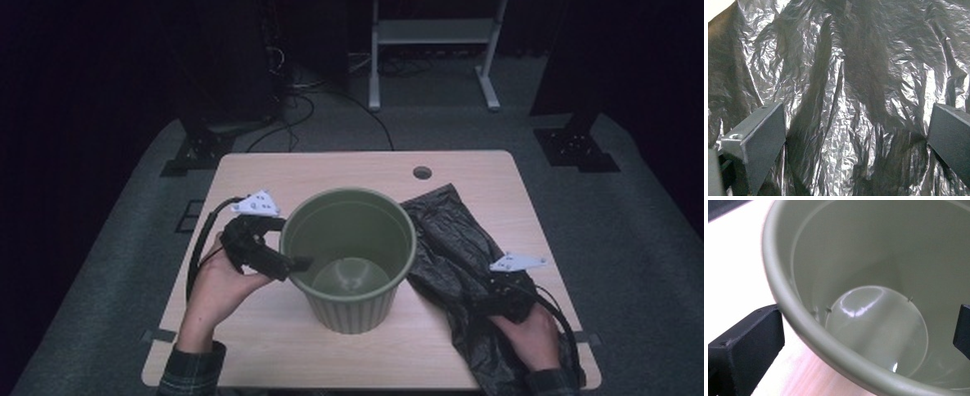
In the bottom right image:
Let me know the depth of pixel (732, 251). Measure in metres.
0.367 metres
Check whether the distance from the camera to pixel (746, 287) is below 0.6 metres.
yes
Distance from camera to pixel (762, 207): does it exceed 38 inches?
no
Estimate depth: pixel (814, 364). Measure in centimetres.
25.6 centimetres
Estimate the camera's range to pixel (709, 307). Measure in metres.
0.303 metres
